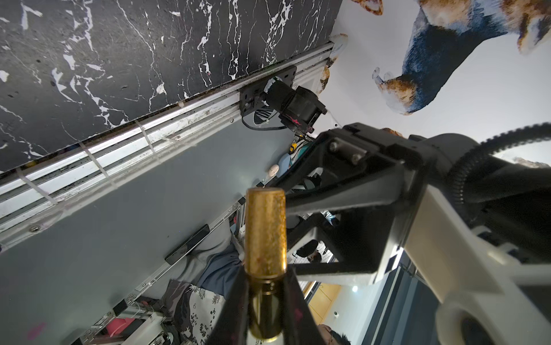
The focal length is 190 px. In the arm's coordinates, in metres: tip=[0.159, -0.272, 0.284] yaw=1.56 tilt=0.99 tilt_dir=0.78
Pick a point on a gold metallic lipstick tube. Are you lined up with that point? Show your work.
Gold metallic lipstick tube: pixel (265, 307)
Where the gripper would land if lowered straight down: (53, 39)
Error right in the image ~ -0.007 m (measured in the arm's xy plane; from this camera angle, the point appears right of the landing spot)
Error up in the image ~ 0.021 m (measured in the arm's xy plane; from this camera angle, the point appears below the landing spot)
Image right, in the arm's axes = (cos(yaw), sin(yaw)) = (cos(1.56), sin(1.56)) = (0.011, 1.000)
Image up, in the arm's axes = (-sin(yaw), cos(yaw)) = (-1.000, 0.011)
Move = error right * image right + error up * image up = -0.007 * (0.011, 1.000) + 0.021 * (-1.000, 0.011) = (-0.021, -0.007) m
Target = tip + move = (0.159, -0.272) + (-0.021, -0.007) = (0.138, -0.279) m
Length of the move = sqrt((-0.021)**2 + (-0.007)**2) = 0.022 m
Lined up (within 0.02 m)? 0.022 >= 0.02, so no
